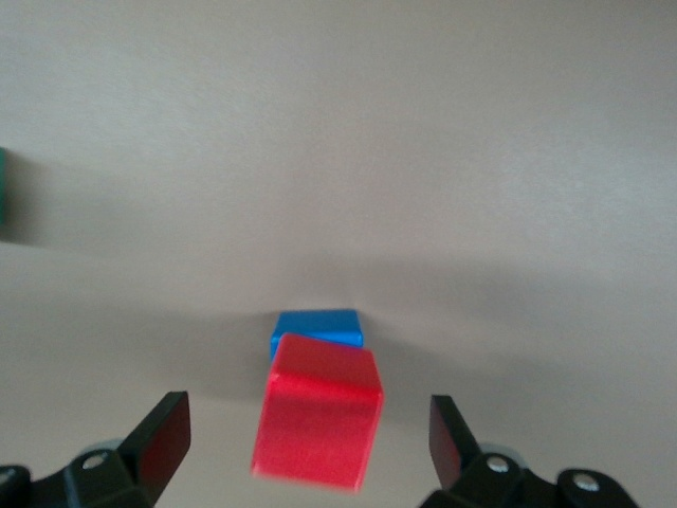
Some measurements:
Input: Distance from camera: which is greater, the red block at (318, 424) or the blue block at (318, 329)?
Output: blue block
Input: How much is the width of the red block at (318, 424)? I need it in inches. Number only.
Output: 2
